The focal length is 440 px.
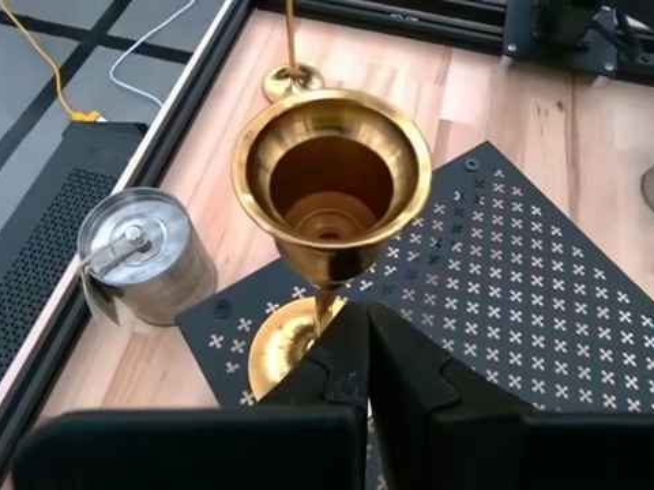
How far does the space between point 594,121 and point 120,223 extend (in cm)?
48.4

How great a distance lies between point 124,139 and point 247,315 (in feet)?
1.771

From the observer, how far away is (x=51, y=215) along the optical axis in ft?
1.942

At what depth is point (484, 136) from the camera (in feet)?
1.523

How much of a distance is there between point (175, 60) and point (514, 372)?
1.865 m

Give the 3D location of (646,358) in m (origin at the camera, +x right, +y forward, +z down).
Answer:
(0.161, 0.220, 0.057)

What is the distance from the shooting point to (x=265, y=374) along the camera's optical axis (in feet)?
0.671

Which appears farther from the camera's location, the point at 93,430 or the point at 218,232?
the point at 218,232

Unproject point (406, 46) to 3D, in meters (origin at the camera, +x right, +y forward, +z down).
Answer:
(0.095, 0.526, -0.236)

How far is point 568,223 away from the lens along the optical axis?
0.254m

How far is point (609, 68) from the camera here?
1.596 ft

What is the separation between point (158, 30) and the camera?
1.833 metres

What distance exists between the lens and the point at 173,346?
1.156 feet

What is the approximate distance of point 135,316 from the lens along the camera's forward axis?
1.191ft

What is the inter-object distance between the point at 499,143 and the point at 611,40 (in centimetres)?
18.1

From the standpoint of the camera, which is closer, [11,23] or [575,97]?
[575,97]

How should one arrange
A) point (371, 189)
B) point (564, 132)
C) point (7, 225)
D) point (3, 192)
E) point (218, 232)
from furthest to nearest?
point (3, 192), point (7, 225), point (564, 132), point (218, 232), point (371, 189)

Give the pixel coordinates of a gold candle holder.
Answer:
(326, 204)
